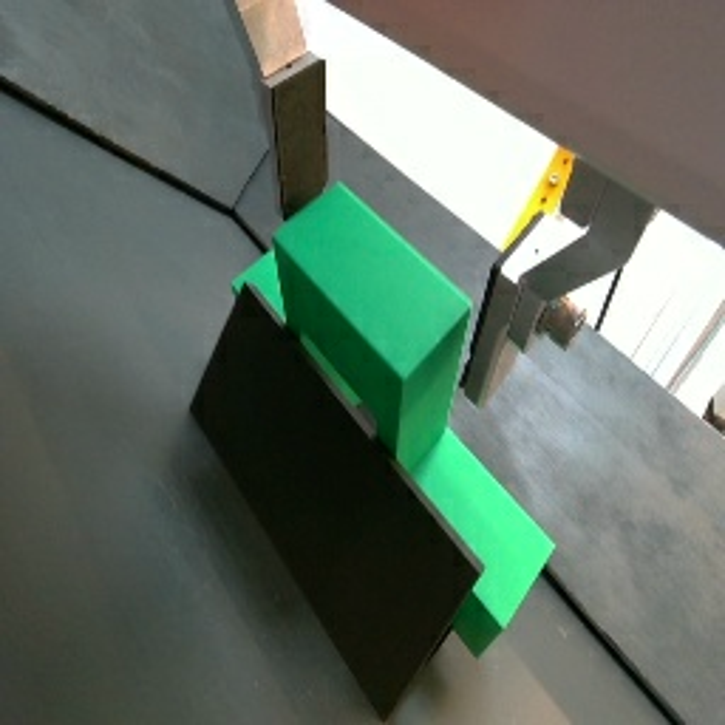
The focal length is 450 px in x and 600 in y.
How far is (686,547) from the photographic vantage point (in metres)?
0.34

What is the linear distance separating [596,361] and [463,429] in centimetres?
14.5

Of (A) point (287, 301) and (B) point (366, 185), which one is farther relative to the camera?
(B) point (366, 185)

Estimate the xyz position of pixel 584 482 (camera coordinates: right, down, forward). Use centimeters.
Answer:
(18.9, 7.2, 36.1)

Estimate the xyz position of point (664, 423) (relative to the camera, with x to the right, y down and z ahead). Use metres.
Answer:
(0.273, 0.038, 0.387)

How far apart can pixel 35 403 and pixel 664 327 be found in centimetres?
64.3

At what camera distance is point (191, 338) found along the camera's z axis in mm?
239

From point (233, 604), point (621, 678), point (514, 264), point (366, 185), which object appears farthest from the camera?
point (366, 185)

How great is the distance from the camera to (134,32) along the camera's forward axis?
40.2 cm

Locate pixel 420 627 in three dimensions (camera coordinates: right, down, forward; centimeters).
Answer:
(2.0, 6.0, 13.5)

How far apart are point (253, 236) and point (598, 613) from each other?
1.386ft

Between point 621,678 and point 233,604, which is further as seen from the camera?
point 621,678

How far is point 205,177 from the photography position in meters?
0.47

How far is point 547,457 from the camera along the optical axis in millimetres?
371

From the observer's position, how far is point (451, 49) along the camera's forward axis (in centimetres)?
7.5

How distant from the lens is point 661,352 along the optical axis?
54.8 centimetres

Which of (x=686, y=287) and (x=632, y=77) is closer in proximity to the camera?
(x=632, y=77)

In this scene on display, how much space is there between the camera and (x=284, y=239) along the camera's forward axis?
0.15 meters

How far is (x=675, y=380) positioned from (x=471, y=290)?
0.23 meters

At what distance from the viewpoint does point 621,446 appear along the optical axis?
37.6 centimetres

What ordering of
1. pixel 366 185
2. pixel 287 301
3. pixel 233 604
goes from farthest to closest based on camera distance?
pixel 366 185 → pixel 287 301 → pixel 233 604

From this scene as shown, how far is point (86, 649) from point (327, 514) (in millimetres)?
75

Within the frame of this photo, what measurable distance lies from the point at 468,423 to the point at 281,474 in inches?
10.03
